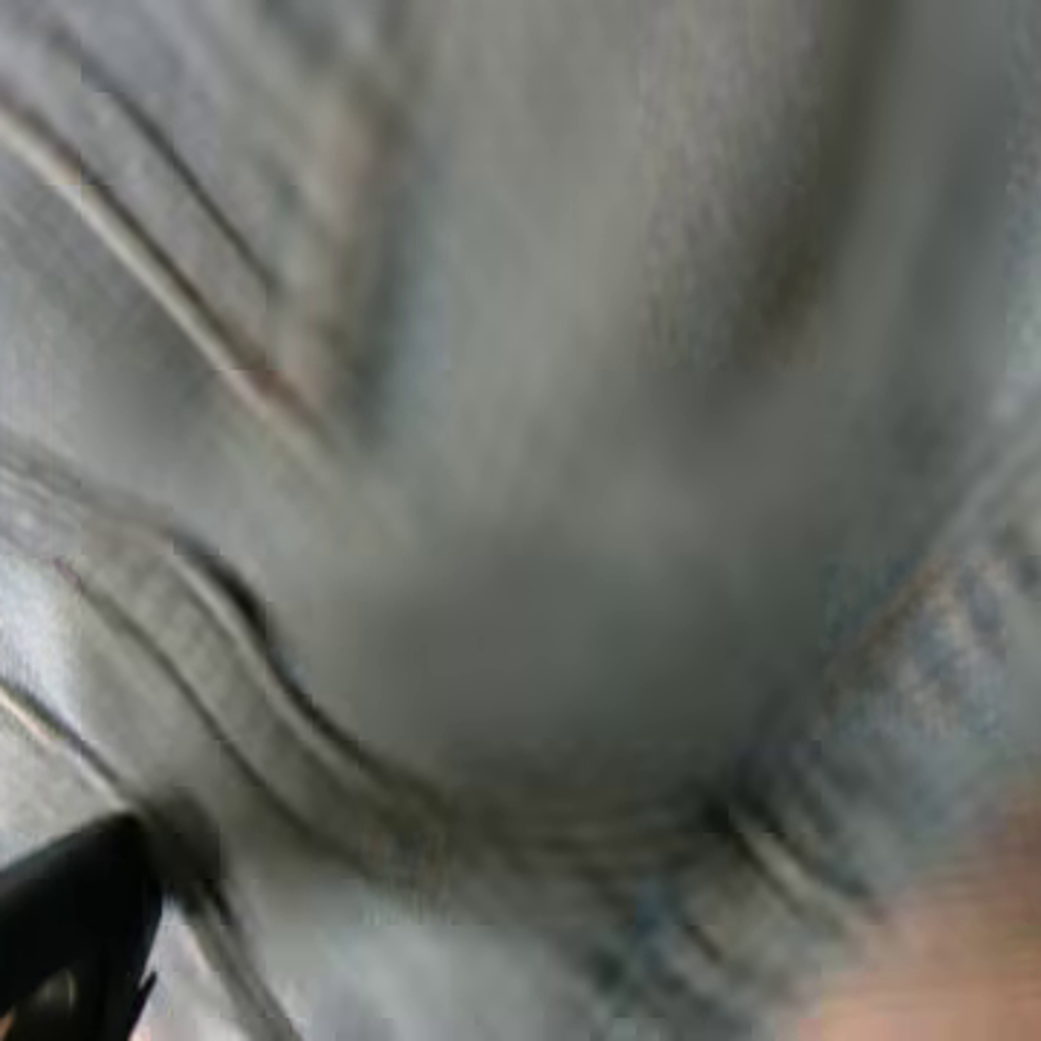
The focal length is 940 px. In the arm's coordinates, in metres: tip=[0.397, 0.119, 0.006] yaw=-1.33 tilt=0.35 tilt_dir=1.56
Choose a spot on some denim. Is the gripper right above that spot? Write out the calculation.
Denim: pixel (524, 443)
Spot straight below the gripper: (676, 766)
Offset right in the image ~ -0.019 m
Offset up in the image ~ 0.038 m
Image right, in the arm's axes = (cos(yaw), sin(yaw)) = (cos(-1.33), sin(-1.33)) = (0.238, -0.971)
Image up, in the arm's axes = (-sin(yaw), cos(yaw)) = (0.971, 0.238)
Move = offset right * image right + offset up * image up = -0.019 * (0.238, -0.971) + 0.038 * (0.971, 0.238) = (0.032, 0.027) m
New position = tip + move = (0.397, 0.119) + (0.032, 0.027) = (0.429, 0.146) m
Length of the move = sqrt(0.032**2 + 0.027**2) = 0.042 m
Lined up (within 0.02 m)? 0.042 >= 0.02, so no
